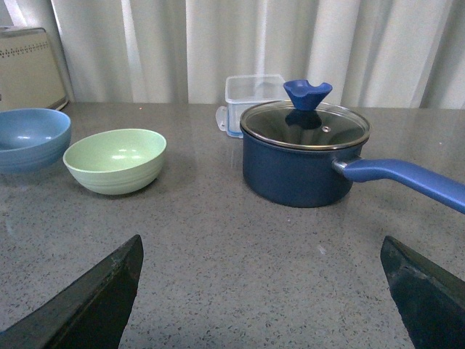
Left/right offset of the green bowl seen at (116, 159) with respect to the end effector? In mm, please. Reply in plain English.
To line the gripper up with the green bowl seen at (116, 159), it needs to move 191mm to the left.
The green bowl seen at (116, 159) is how far from the camera? In mm, please. Reply in plain English.
The estimated depth of the green bowl seen at (116, 159) from the camera is 451mm.
